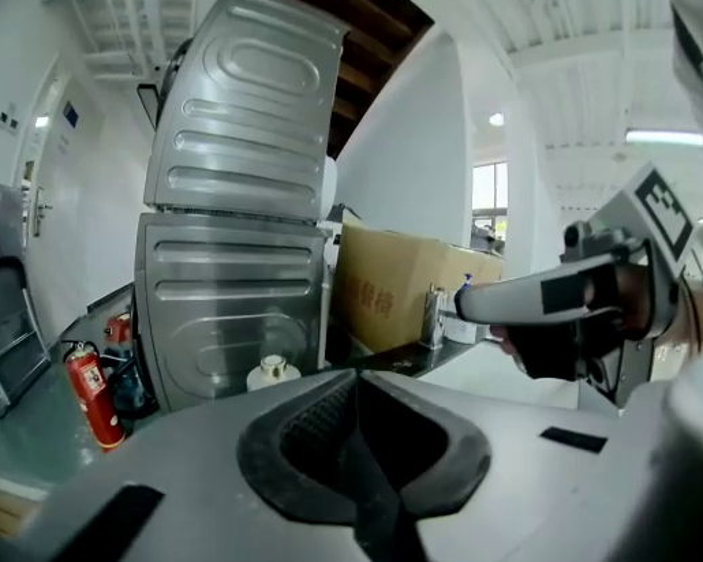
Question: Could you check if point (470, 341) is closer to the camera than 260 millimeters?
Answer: no

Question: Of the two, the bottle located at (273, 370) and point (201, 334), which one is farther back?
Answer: point (201, 334)

